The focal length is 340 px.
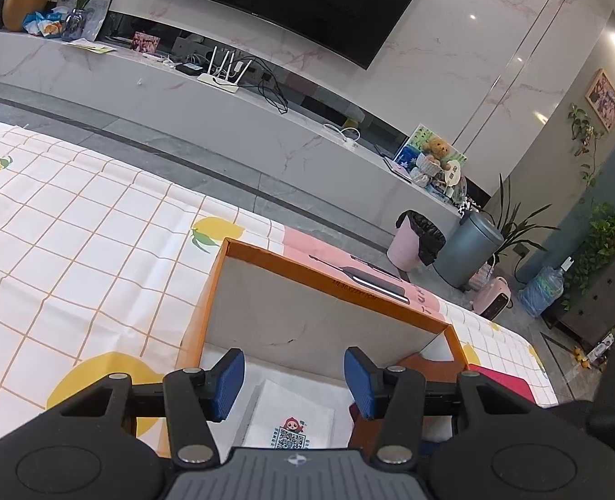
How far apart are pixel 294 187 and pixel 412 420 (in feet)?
5.338

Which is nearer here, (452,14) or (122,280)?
(122,280)

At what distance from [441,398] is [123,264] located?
0.972ft

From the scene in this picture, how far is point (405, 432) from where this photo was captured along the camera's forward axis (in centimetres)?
6.5

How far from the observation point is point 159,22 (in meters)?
1.339

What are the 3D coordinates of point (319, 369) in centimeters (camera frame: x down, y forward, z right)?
(11.0, 30.2, 1.2)

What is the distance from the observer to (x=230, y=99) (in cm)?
138.4

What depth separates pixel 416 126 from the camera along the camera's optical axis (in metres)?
1.730

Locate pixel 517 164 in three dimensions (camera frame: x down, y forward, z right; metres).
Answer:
(-0.575, 1.849, 1.360)

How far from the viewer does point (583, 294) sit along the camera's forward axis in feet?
7.040

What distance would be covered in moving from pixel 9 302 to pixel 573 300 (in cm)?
324.6

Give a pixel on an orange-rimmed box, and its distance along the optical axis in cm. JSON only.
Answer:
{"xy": [331, 284], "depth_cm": 24.4}

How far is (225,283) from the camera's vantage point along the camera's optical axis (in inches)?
9.27

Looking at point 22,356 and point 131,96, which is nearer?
point 22,356

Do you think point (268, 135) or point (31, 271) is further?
point (268, 135)

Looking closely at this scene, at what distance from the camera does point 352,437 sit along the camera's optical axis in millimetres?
268

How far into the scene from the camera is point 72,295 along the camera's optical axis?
234 millimetres

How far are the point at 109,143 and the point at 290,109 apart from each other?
89.6cm
